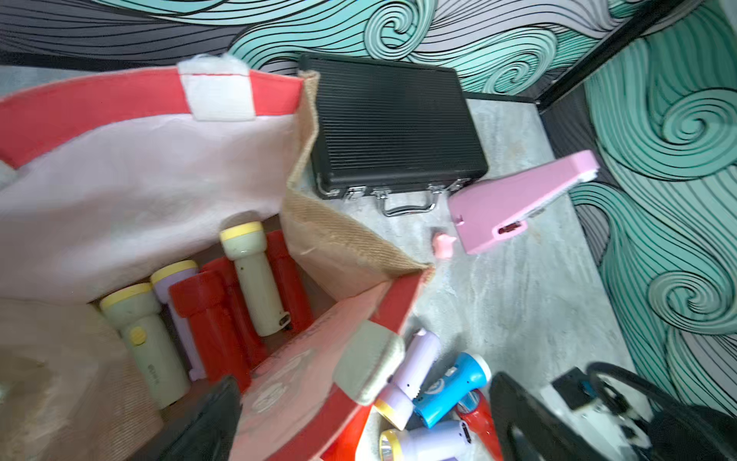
Gripper-frame vertical error to the bag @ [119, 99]? Answer: Go 86 millimeters up.
Determine the left-right offset of the bag from the fingertips. Answer: Around 136 millimeters to the left.
Check whether the flashlights sits less than 600 millimeters away from the jaw tips. Answer: yes
Distance from the jaw tips to the bag along the approach axis? Answer: Looks like 98 millimeters.
